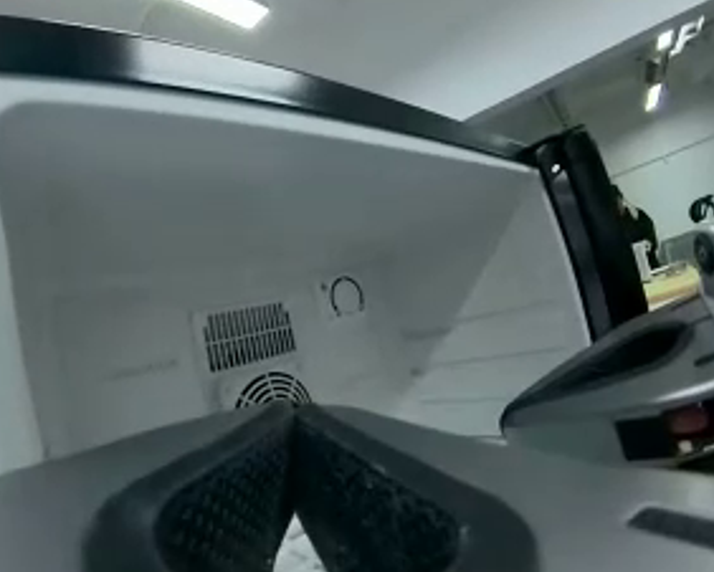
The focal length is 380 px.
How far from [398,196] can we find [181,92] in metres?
0.17

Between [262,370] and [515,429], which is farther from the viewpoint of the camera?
[262,370]

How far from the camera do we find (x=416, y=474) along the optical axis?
0.247 feet

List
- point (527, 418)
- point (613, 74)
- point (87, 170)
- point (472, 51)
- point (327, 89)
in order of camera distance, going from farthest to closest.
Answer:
point (613, 74) > point (472, 51) > point (527, 418) > point (327, 89) > point (87, 170)

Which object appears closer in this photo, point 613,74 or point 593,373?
point 593,373

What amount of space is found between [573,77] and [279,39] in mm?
2479

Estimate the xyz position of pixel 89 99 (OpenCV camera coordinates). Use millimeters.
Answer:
(-70, -49, 78)

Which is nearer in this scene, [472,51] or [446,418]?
[446,418]

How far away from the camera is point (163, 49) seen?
94mm

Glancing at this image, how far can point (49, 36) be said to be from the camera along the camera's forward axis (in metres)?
0.07

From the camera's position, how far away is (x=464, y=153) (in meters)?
0.22

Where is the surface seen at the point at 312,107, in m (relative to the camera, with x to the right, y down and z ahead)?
(-0.016, -0.068, 0.135)

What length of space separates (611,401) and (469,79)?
9.223 ft

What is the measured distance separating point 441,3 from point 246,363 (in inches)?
121.62

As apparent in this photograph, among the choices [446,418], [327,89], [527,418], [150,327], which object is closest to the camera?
[327,89]

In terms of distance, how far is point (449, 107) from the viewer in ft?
8.37

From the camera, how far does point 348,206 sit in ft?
0.75

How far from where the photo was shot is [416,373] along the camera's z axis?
1.410 ft

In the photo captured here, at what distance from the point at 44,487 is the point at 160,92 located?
0.10 metres

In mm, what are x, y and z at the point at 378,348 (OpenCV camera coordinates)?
(24, 69, 431)

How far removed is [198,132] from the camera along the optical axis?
0.11 m

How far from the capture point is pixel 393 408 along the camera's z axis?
42.8cm

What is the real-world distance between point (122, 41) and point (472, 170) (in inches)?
8.34
